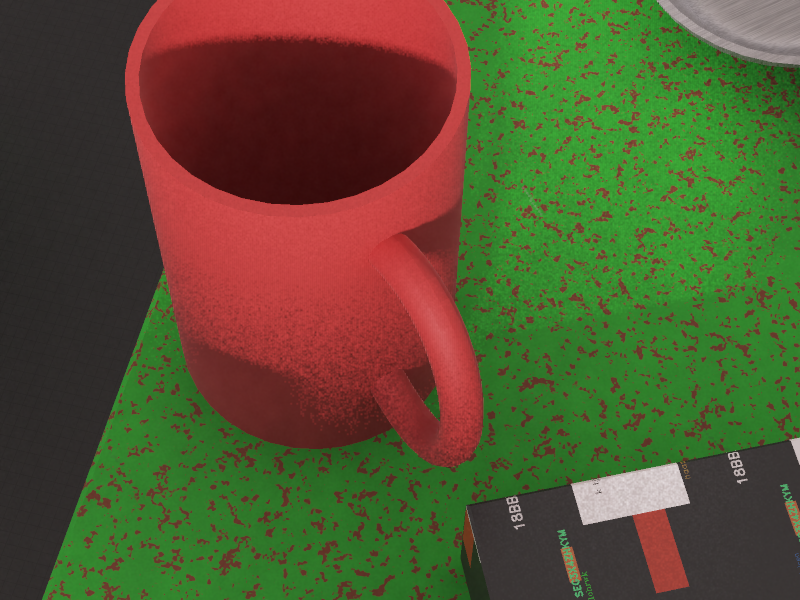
Q1. depth of the mug at x=318, y=272
Measure in centimeters. Leave out the unit.
A1. 36.5

Q2. Tell me how far into the scene the point at x=395, y=52 sits, measured from the camera. Measure in centimeters. Leave out the unit.
A2. 40.2

Q3. How far is the point at x=194, y=250 from me, looking through this camera (centimeters)? Leave out the unit.
A3. 37.2

Q4. What is the distance between the camera and the point at x=747, y=64 (centimeters)? Leave out the unit.
A4. 50.9

